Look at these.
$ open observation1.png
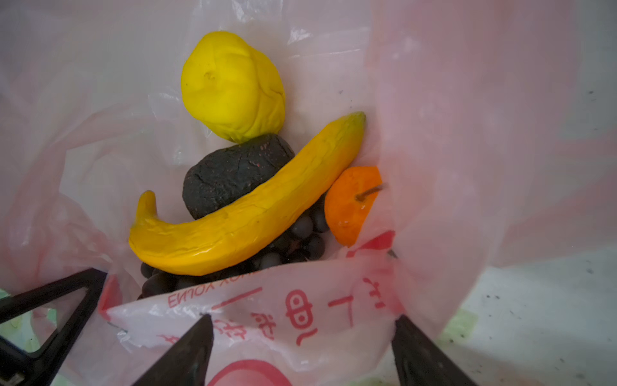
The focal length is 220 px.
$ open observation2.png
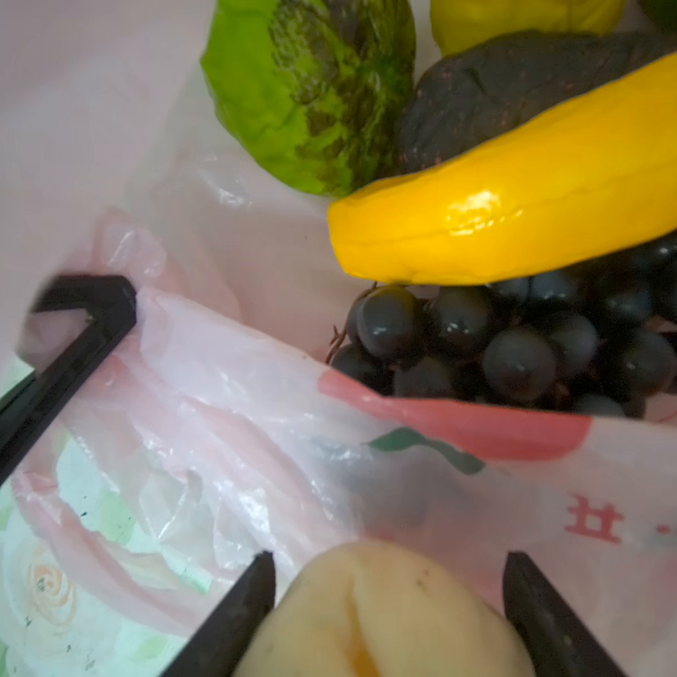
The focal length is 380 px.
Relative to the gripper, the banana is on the right.
